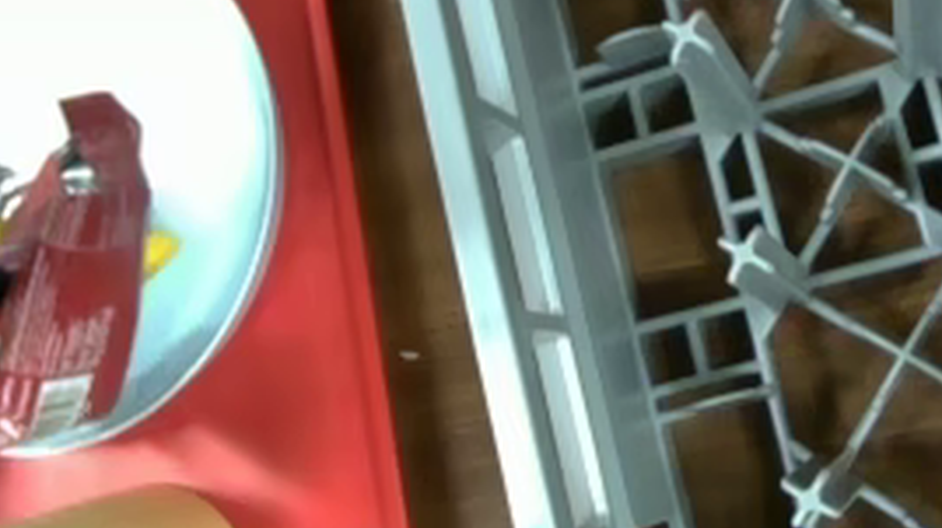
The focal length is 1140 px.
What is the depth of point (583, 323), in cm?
29.3
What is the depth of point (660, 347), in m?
0.329
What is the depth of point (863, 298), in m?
0.318
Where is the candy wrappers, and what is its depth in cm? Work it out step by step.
Pixel: (57, 295)
Endpoints: (14, 278), (138, 314)
Size in the image = sqrt((138 - 14)^2 + (314 - 278)^2) = 129 px
Physical size ≈ 3.8 cm
Distance = focal length * physical size / size in the image = 1140 * 3.8 / 129 = 33.6 cm
